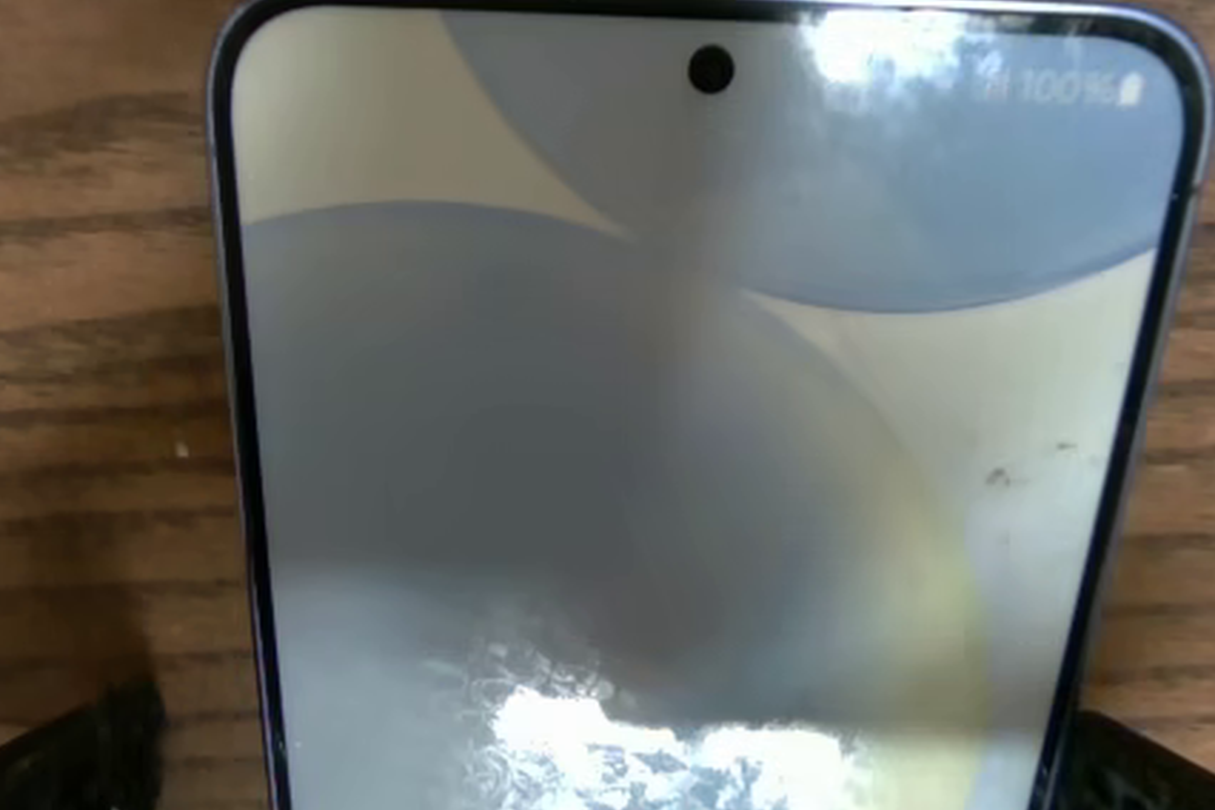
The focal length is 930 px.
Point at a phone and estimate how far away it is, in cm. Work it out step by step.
Position in the image: (703, 260)
Edges: (238, 456), (1133, 456)
Span in the image = 1133 − 238 = 895 px
True span ≈ 7.5 cm
Distance from the camera = focal length × true span / span in the image = 930 × 7.5 / 895 = 7.8 cm
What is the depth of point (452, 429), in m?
0.077
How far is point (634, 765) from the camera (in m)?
0.088
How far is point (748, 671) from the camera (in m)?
0.085
